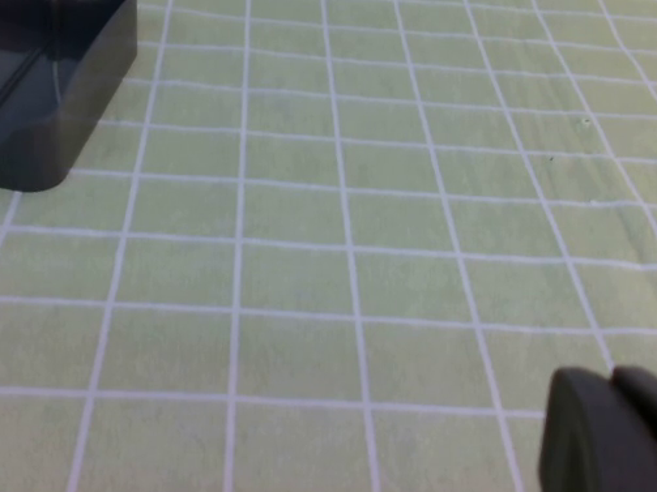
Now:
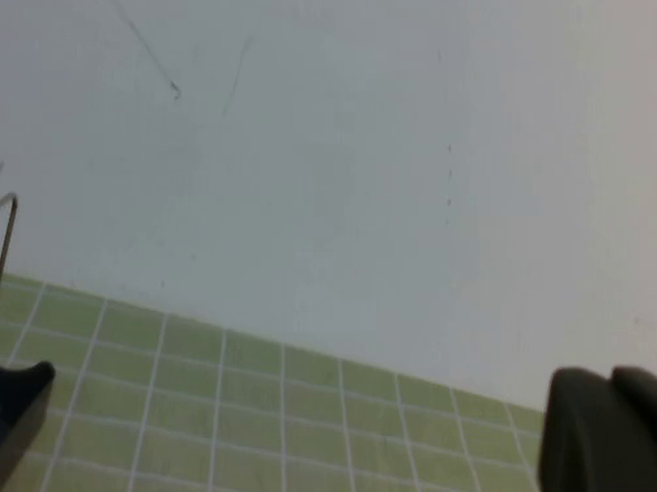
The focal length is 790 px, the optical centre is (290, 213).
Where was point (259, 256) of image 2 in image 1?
out of view
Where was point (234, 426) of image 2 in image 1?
[349, 43]
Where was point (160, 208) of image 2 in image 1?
out of view
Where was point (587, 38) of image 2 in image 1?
out of view
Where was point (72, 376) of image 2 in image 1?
[158, 13]
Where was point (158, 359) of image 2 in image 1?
out of view
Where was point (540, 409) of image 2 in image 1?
out of view
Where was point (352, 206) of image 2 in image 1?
out of view
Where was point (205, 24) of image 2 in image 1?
out of view
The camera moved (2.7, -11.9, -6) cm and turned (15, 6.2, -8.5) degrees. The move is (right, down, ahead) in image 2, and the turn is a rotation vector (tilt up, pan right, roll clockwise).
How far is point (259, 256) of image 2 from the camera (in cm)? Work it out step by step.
Match in image 1: out of view, so can't triangulate
Depth by eye ≈ 60.6 cm
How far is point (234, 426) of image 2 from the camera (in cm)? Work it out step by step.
Match in image 1: (349, 43)
Lens distortion: small
Corrected for the turn = (349, 43) rotated by (-15, -6.2, 8.5) degrees = (272, 256)
Disparity in y = 256 − 426 = -170 px
Pixels from centre = 256 − 213 = 43 px
Depth = (focal length × move down − pixels from centre × move ahead) ÷ disparity = (790 × (-11.9) − 43 × (-6)) ÷ (-170) = (-9401 − (-258)) ÷ (-170) = -9143 ÷ (-170) = 53.8 cm
